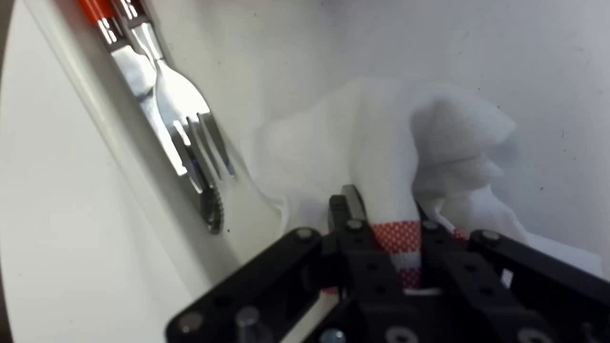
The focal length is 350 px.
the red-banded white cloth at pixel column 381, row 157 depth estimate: 0.14m
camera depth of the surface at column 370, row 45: 0.19m
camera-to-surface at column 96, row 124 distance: 0.17m
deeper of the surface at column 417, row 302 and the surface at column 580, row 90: the surface at column 580, row 90
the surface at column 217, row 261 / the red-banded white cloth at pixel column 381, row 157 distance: 0.11m
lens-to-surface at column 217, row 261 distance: 0.20m
